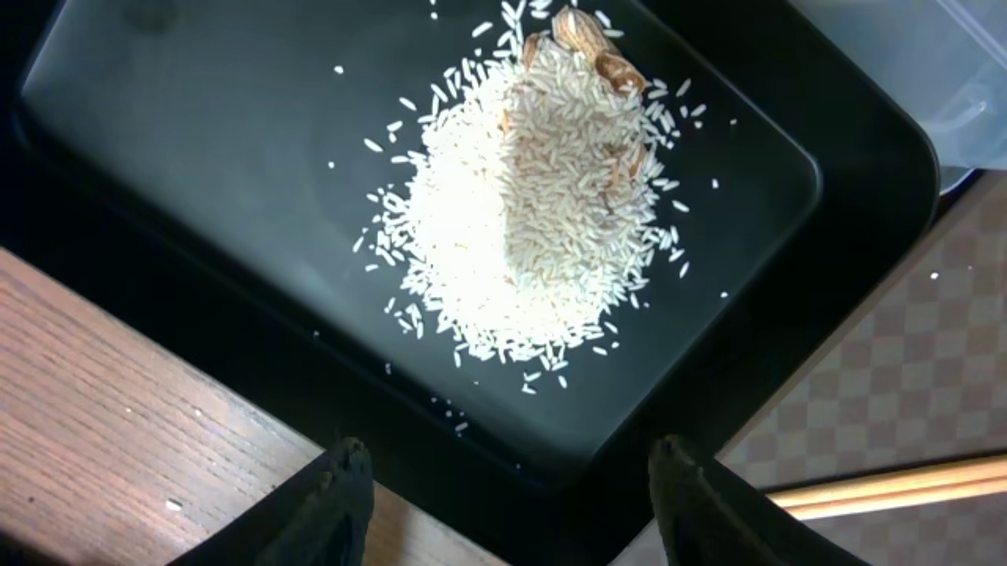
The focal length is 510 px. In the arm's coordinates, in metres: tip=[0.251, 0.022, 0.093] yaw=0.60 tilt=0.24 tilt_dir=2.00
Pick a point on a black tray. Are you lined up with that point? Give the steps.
Black tray: at (211, 120)
Going straight down, the gripper lands at: (494, 314)
Offset right in the picture ≈ -0.099 m
Offset up in the picture ≈ 0.069 m
Picture right, in the arm's axes = (cos(yaw), sin(yaw)) = (cos(0.60), sin(0.60)) = (0.825, 0.565)
Picture up, in the arm's axes = (-sin(yaw), cos(yaw)) = (-0.565, 0.825)
Move = offset right · picture right + offset up · picture up = -0.099 · (0.825, 0.565) + 0.069 · (-0.565, 0.825) = (-0.121, 0.001) m
New position = tip + move = (0.251, 0.022) + (-0.121, 0.001) = (0.130, 0.023) m
Distance to move = √((-0.121)² + 0.001²) = 0.121 m
Lined up (within 0.02 m)? 0.121 ≥ 0.02, so no
